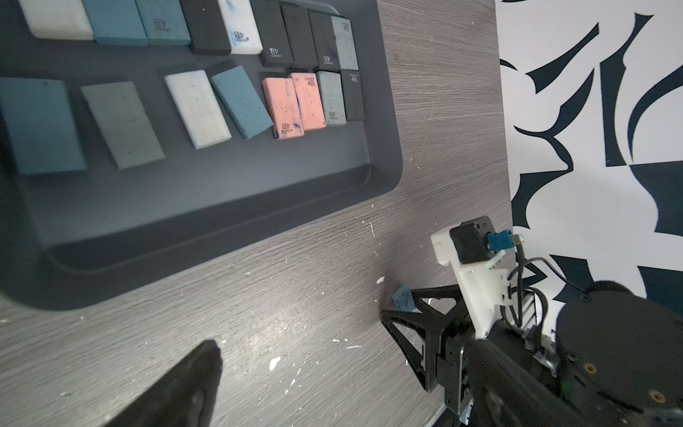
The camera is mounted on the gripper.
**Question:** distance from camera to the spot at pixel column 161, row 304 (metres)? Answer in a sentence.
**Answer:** The distance between the lens and the spot at pixel column 161, row 304 is 0.175 m.

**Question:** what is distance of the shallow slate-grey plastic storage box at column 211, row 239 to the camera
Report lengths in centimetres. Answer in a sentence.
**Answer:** Looking through the camera, the shallow slate-grey plastic storage box at column 211, row 239 is about 18.7 cm away.

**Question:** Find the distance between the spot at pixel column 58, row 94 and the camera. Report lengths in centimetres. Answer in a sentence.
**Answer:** In this image, the depth of the spot at pixel column 58, row 94 is roughly 13.9 cm.

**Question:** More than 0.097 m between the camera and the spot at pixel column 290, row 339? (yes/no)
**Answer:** yes

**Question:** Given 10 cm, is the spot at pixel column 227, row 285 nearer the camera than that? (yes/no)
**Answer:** no

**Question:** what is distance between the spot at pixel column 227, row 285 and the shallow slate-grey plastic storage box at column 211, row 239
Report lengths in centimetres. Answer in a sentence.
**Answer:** Going straight from the spot at pixel column 227, row 285 to the shallow slate-grey plastic storage box at column 211, row 239 covers 3.8 cm.

